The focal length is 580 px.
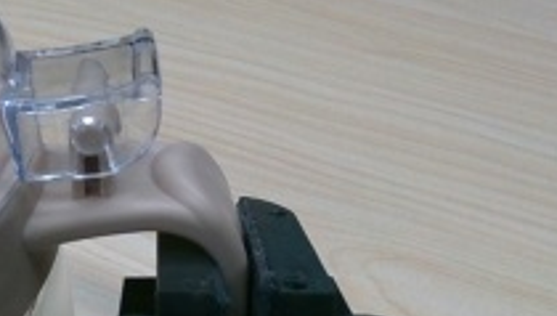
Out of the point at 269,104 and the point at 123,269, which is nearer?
the point at 123,269

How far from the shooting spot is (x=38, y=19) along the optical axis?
0.299 meters

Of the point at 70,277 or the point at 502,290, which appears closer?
the point at 70,277

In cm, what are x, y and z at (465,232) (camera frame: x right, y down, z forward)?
(7.1, 2.9, 23.8)

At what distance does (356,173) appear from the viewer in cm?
25.2

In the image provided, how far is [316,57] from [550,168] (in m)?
0.122

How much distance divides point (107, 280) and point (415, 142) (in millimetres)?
157

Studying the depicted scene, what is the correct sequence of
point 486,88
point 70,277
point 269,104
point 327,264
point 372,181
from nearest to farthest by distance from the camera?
point 70,277 < point 327,264 < point 372,181 < point 269,104 < point 486,88

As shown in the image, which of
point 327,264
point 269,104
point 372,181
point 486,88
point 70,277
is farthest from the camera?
point 486,88

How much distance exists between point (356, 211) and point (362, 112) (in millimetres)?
68

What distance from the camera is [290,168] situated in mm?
246

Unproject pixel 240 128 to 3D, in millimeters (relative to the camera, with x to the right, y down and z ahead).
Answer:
(-18, -13, 260)

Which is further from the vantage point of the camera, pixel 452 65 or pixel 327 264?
pixel 452 65

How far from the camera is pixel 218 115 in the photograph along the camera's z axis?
265 millimetres

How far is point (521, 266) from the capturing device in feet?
0.753

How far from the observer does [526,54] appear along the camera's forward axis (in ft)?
1.197

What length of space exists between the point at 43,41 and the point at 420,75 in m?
0.197

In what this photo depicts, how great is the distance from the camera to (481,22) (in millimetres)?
388

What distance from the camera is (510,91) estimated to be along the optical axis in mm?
328

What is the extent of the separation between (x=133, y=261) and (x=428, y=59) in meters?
0.214

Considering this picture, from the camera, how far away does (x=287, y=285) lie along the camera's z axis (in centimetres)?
7.8

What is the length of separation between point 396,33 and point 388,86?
0.059 metres

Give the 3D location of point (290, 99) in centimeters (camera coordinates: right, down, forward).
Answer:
(0.4, -2.7, 28.5)
